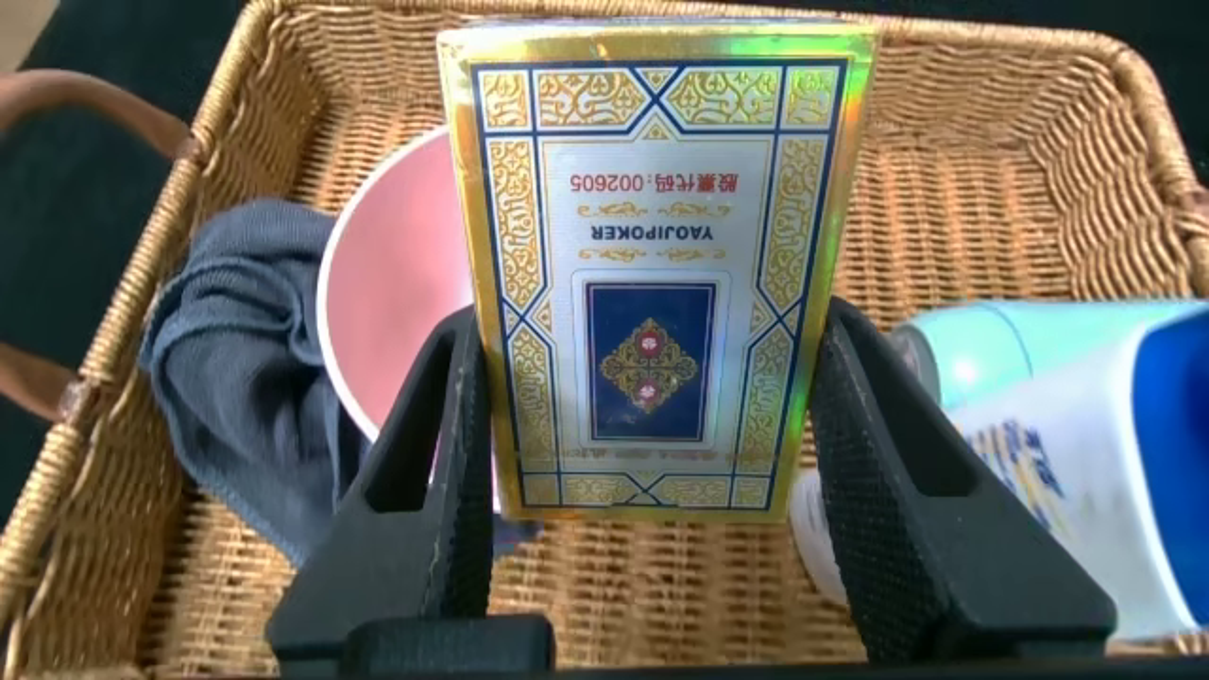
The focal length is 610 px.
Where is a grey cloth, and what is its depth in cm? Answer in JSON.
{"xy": [225, 378], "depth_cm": 20.5}
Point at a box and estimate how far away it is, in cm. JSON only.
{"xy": [650, 284], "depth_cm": 9.3}
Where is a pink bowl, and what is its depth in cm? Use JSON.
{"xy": [388, 284], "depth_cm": 22.2}
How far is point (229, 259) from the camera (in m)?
0.220
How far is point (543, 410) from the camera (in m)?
0.106
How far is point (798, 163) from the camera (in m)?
0.082
